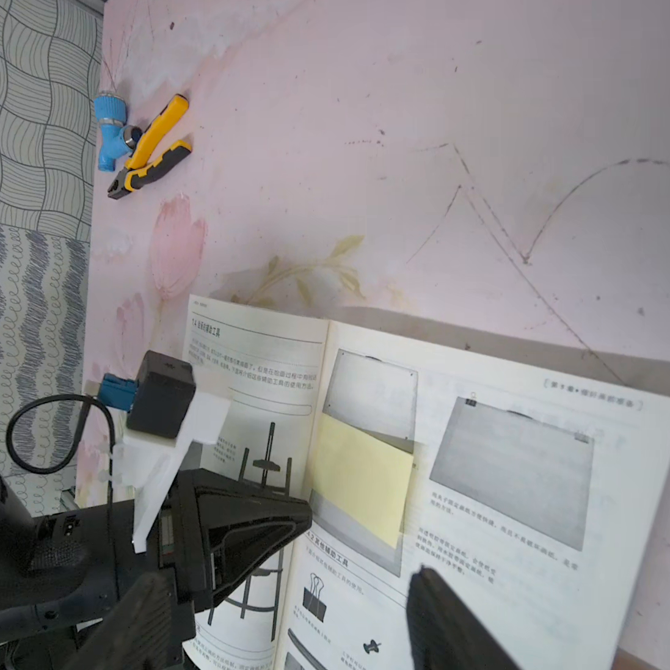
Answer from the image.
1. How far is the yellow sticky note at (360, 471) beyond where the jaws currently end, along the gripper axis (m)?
0.141 m
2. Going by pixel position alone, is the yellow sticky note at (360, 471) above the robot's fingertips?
yes
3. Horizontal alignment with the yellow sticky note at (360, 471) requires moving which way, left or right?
right
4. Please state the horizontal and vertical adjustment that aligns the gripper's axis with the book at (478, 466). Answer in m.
0.100 m to the right and 0.055 m down
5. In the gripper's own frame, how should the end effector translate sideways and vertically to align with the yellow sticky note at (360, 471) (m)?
0.047 m to the right and 0.088 m down
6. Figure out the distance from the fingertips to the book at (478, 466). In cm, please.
15.6 cm
